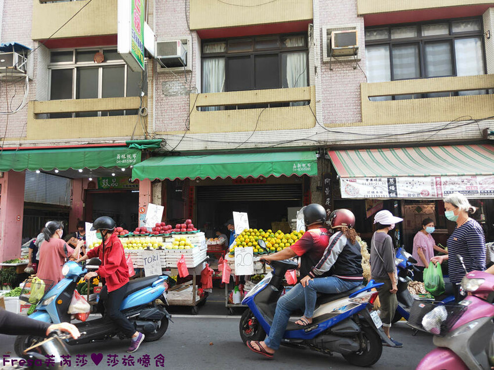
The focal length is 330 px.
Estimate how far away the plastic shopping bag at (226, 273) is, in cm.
497.7
